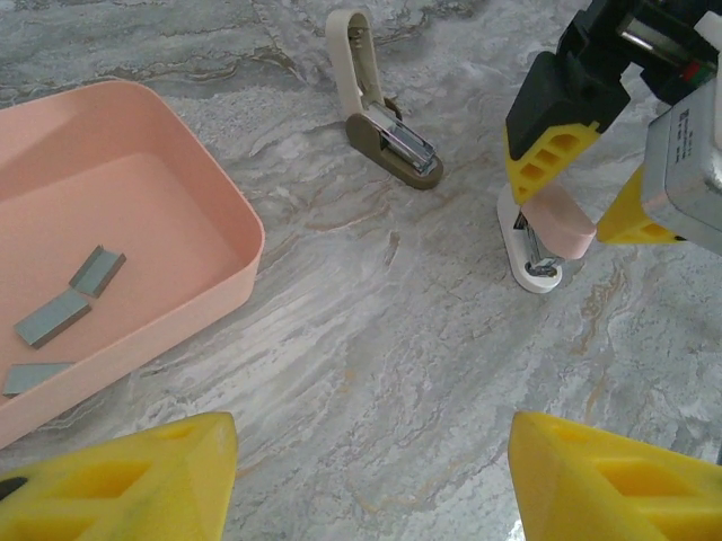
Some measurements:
the salmon-pink tray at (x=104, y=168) offset left or right of the jaws (centimetres; count right as positive): -14.8
end effector to the salmon-pink tray axial (centimetres): 17.3
vertical aim offset for the salmon-pink tray, gripper frame (centimetres; positive means down): -1.8
